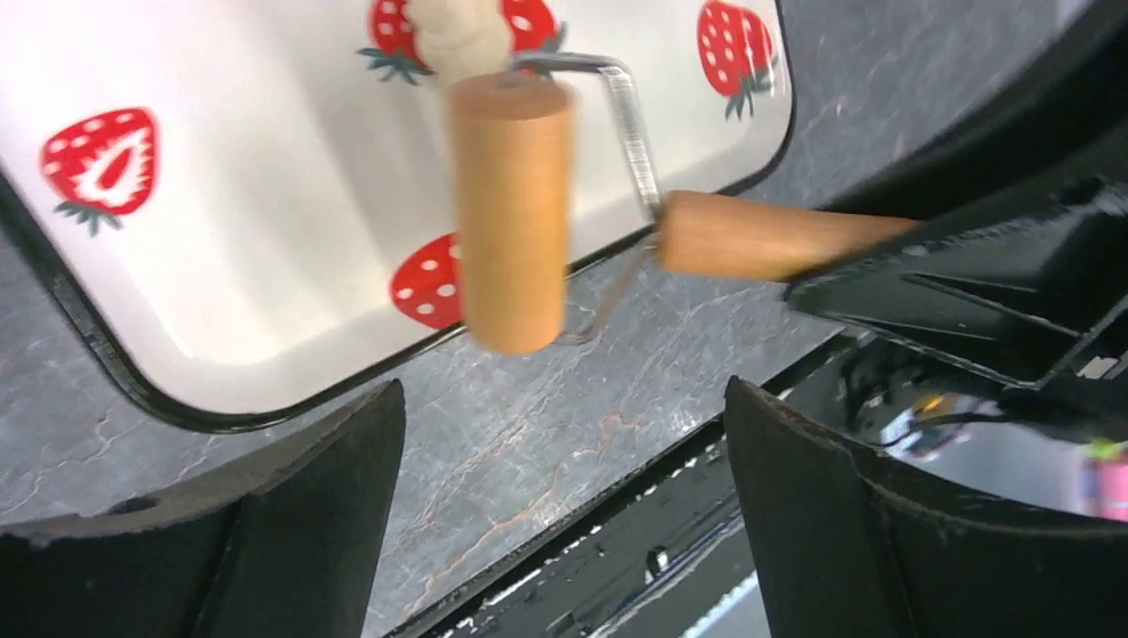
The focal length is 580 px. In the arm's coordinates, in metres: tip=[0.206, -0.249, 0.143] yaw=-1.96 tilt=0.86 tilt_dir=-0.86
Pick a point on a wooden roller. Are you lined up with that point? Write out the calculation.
Wooden roller: pixel (511, 113)
Spot straight below the gripper: (437, 330)
Gap right in the image ≈ -0.002 m
Gap up in the image ≈ 0.075 m
Image right, in the arm's axes = (cos(yaw), sin(yaw)) = (cos(-1.96), sin(-1.96)) = (-0.379, -0.925)
Image up, in the arm's axes = (-sin(yaw), cos(yaw)) = (0.925, -0.379)
Move = gap right · image right + gap up · image up = -0.002 · (-0.379, -0.925) + 0.075 · (0.925, -0.379) = (0.070, -0.027) m
Goal = tip + move = (0.206, -0.249) + (0.070, -0.027) = (0.276, -0.276) m
Distance to move = √(0.070² + (-0.027)²) = 0.075 m
Lined up (within 0.02 m)? 0.075 ≥ 0.02, so no
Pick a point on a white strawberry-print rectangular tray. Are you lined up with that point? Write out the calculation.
White strawberry-print rectangular tray: pixel (225, 146)
Spot straight below the gripper: (437, 330)
Gap right in the image ≈ -0.076 m
Gap up in the image ≈ 0.075 m
Image right, in the arm's axes = (cos(yaw), sin(yaw)) = (cos(-1.96), sin(-1.96)) = (-0.379, -0.925)
Image up, in the arm's axes = (-sin(yaw), cos(yaw)) = (0.925, -0.379)
Move = gap right · image right + gap up · image up = -0.076 · (-0.379, -0.925) + 0.075 · (0.925, -0.379) = (0.098, 0.042) m
Goal = tip + move = (0.206, -0.249) + (0.098, 0.042) = (0.304, -0.207) m
Distance to move = √(0.098² + 0.042²) = 0.107 m
Lined up (within 0.02 m)? 0.107 ≥ 0.02, so no
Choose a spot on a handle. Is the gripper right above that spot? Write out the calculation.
Handle: pixel (726, 235)
Spot straight below the gripper: (437, 330)
Gap right in the image ≈ 0.068 m
Gap up in the image ≈ 0.041 m
Image right, in the arm's axes = (cos(yaw), sin(yaw)) = (cos(-1.96), sin(-1.96)) = (-0.379, -0.925)
Image up, in the arm's axes = (-sin(yaw), cos(yaw)) = (0.925, -0.379)
Move = gap right · image right + gap up · image up = 0.068 · (-0.379, -0.925) + 0.041 · (0.925, -0.379) = (0.012, -0.078) m
Goal = tip + move = (0.206, -0.249) + (0.012, -0.078) = (0.218, -0.327) m
Distance to move = √(0.012² + (-0.078)²) = 0.079 m
Lined up (within 0.02 m)? 0.079 ≥ 0.02, so no
